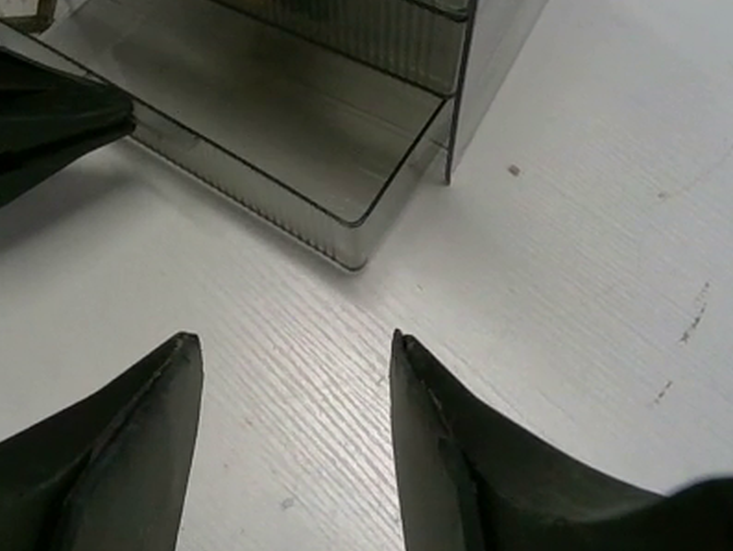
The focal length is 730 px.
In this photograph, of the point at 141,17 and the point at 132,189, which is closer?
the point at 132,189

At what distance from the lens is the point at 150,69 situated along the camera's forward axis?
40.6cm

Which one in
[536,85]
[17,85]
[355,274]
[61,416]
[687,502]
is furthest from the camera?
[536,85]

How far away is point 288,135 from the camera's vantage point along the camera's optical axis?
38.6 cm

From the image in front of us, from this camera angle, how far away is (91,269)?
1.167 feet

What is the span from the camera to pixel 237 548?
11.87 inches

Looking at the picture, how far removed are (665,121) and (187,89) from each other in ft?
0.848

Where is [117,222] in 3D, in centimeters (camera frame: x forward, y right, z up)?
(36.6, -12.9, 2.7)

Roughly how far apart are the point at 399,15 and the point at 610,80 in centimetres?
16.0

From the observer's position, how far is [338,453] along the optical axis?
31.7cm

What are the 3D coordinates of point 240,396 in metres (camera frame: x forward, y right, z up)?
(0.328, -0.058, -0.055)

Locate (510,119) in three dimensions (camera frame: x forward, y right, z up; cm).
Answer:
(38.9, 7.6, 8.3)

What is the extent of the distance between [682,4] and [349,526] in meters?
0.340

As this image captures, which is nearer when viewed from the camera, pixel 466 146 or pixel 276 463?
pixel 276 463

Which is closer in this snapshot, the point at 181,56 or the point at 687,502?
the point at 687,502

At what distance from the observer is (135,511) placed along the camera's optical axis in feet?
0.317

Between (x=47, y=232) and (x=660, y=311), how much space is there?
30.5cm

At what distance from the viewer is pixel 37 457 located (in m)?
0.081

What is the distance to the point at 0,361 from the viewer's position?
33.6 cm

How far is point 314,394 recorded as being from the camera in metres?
0.328

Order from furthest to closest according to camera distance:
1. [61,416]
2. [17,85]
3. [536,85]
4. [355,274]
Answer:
[536,85] → [355,274] → [17,85] → [61,416]

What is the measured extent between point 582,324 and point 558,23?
0.182m

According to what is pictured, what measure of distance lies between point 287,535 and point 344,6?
0.734ft
